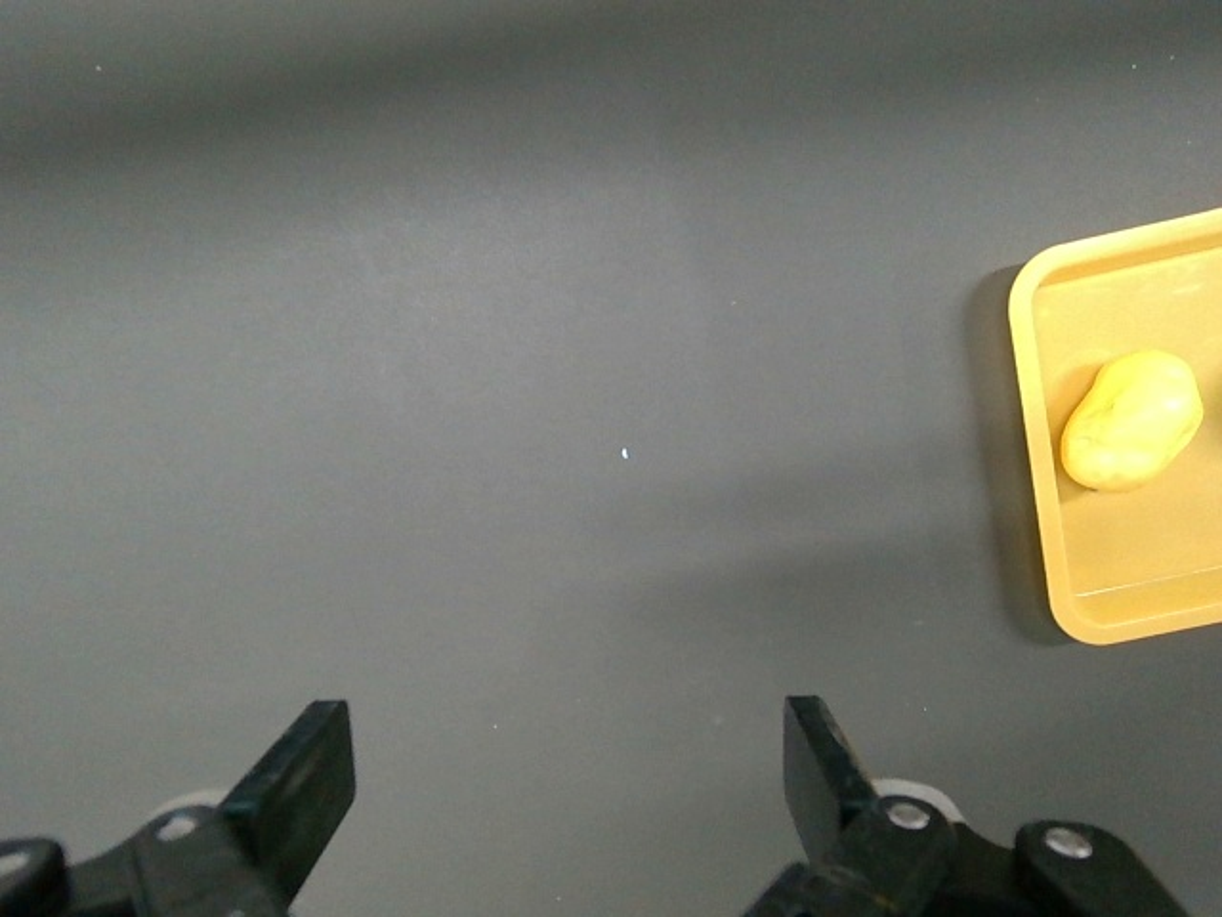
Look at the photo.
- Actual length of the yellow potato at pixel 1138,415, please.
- Roughly 9.1 cm
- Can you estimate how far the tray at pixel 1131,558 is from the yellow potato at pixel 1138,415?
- Roughly 11.6 cm
